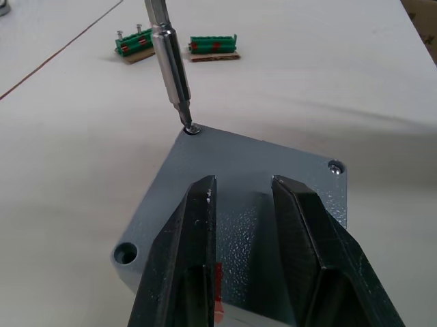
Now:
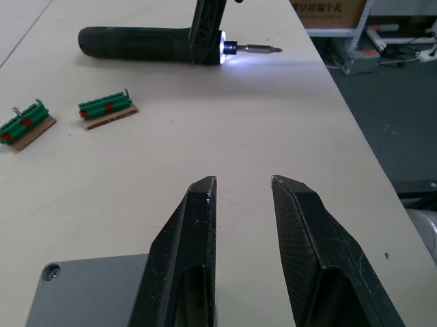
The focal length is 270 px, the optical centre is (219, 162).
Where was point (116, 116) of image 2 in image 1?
[220, 56]
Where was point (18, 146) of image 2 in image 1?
[130, 59]
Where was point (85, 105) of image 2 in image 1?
[196, 38]
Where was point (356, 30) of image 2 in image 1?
out of view
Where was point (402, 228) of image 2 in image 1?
out of view
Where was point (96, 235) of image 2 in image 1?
hidden
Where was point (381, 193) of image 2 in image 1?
out of view
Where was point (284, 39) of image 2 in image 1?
[393, 32]
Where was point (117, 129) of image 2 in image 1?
[218, 68]
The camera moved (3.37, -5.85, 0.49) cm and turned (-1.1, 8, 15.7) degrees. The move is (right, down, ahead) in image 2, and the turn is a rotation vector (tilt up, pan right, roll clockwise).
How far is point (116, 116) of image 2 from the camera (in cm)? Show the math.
Same point in image 1: (220, 56)
Lens distortion: small
Without the rotation = (220, 56) rotated by (1.1, -8, -15.7) degrees = (152, 57)
Disparity in y = 57 − 116 = -59 px
Pixels from centre = 57 − 162 = -105 px
Depth = (focal length × move down − pixels from centre × move ahead) ÷ disparity = (270 × (-5.85) − (-105) × 0.49) ÷ (-59) = (-1579.5 − (-51.45)) ÷ (-59) = -1528.05 ÷ (-59) = 25.9 cm
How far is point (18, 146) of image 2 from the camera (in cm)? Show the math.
Same point in image 1: (130, 59)
Lens distortion: too large to triangulate
Estimated depth ≈ 23.4 cm
